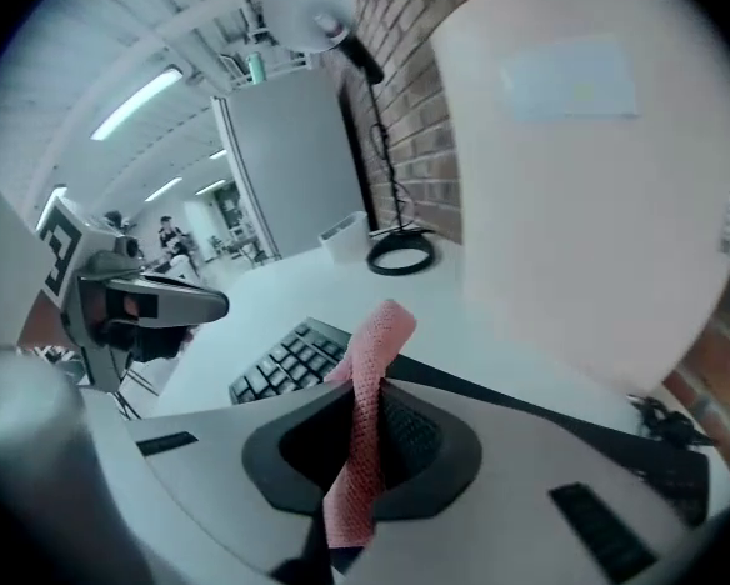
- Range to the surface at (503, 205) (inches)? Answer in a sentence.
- From the lens, the surface at (503, 205) is about 5.5 inches away.
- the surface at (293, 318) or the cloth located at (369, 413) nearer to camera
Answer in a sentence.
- The nearer to the camera, of the surface at (293, 318) and the cloth located at (369, 413), is the cloth located at (369, 413).
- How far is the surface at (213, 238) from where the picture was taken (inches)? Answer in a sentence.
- The surface at (213, 238) appears at a camera distance of 137.6 inches.
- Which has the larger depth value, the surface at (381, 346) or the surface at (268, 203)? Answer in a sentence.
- Between the surface at (381, 346) and the surface at (268, 203), the more distant from the lens is the surface at (268, 203).
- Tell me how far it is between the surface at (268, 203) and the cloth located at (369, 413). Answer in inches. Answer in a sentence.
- The estimated distance from the cloth located at (369, 413) to the surface at (268, 203) is 36.7 inches.
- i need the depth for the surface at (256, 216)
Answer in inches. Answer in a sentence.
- In this image, the depth of the surface at (256, 216) is roughly 30.4 inches.
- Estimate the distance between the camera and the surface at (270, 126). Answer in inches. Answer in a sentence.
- Along the camera's viewing axis, the surface at (270, 126) is 23.9 inches out.
